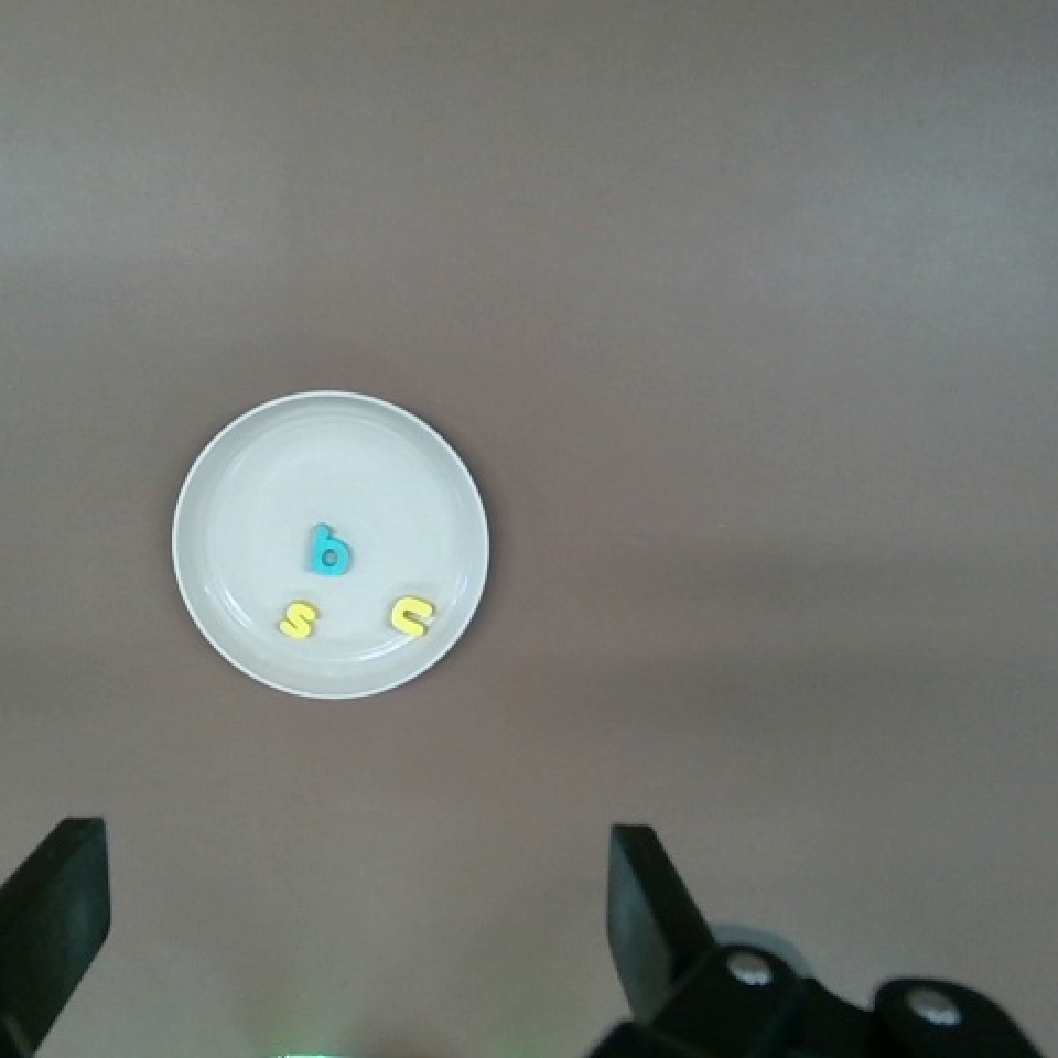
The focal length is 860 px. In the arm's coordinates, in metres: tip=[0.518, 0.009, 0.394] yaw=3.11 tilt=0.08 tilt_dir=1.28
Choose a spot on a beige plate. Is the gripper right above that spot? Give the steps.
Beige plate: at (210, 578)
Going straight down, the gripper lands at: (410, 510)
Error right in the picture ≈ -0.132 m
Error up in the picture ≈ -0.043 m
Picture right, in the arm's axes = (cos(yaw), sin(yaw)) = (cos(3.11), sin(3.11)) = (-1.000, 0.032)
Picture up, in the arm's axes = (-sin(yaw), cos(yaw)) = (-0.032, -1.000)
Move = error right × picture right + error up × picture up = -0.132 × (-1.000, 0.032) + (-0.043) × (-0.032, -1.000) = (0.133, 0.039) m
Goal = tip + move = (0.518, 0.009) + (0.133, 0.039) = (0.651, 0.048) m
Length of the move = √(0.133² + 0.039²) = 0.139 m
Lined up (within 0.02 m)? 0.139 ≥ 0.02, so no
